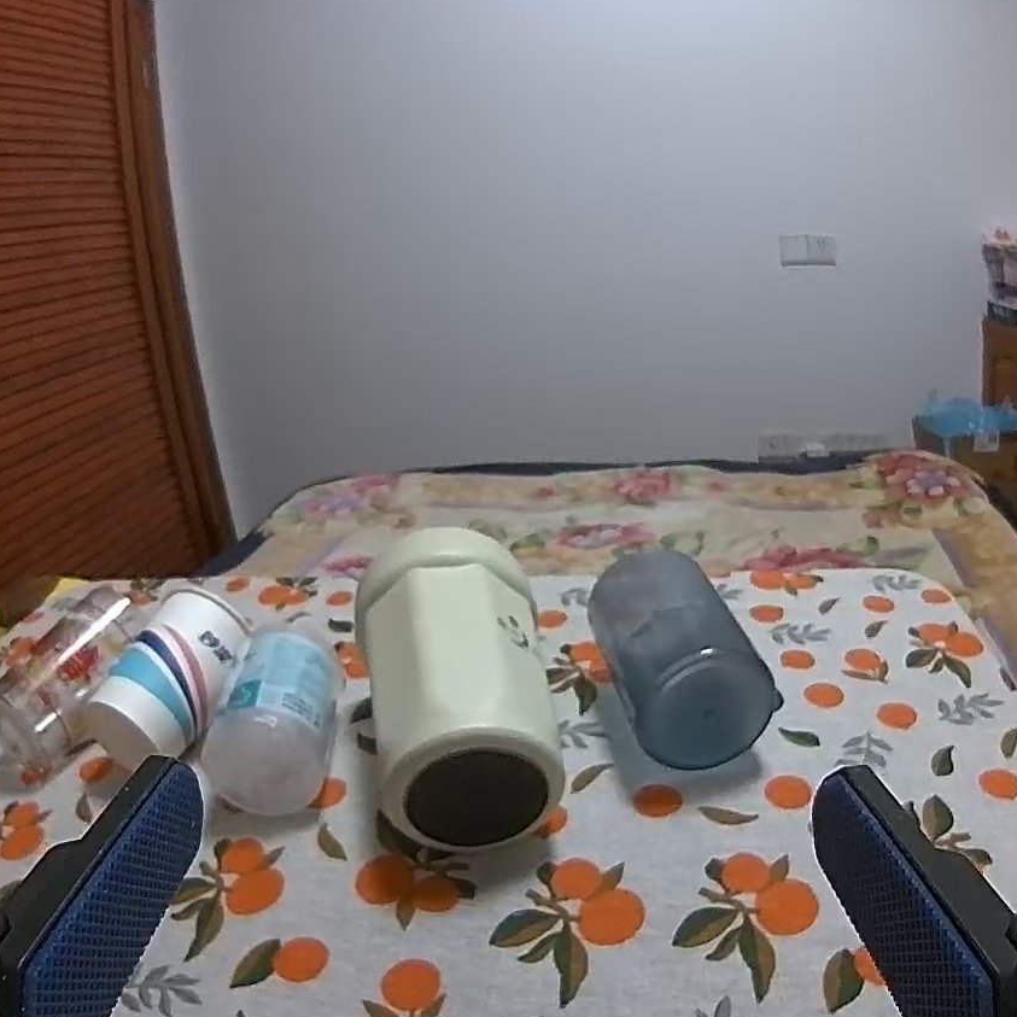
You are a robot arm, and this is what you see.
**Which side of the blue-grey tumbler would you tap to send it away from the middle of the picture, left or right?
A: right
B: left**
B

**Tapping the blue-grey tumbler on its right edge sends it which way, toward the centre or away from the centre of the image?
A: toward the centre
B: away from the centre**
A

